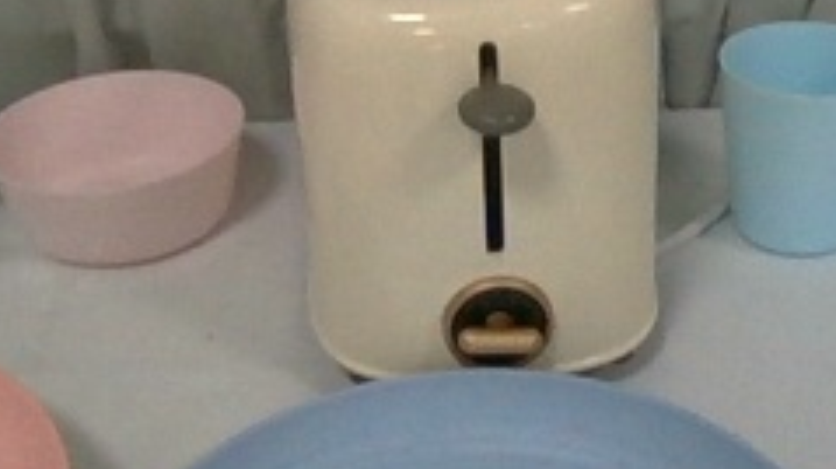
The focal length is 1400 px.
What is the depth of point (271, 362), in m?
0.551
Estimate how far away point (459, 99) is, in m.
0.448
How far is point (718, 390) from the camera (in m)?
0.528
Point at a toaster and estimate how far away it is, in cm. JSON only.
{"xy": [477, 85], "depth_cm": 45.5}
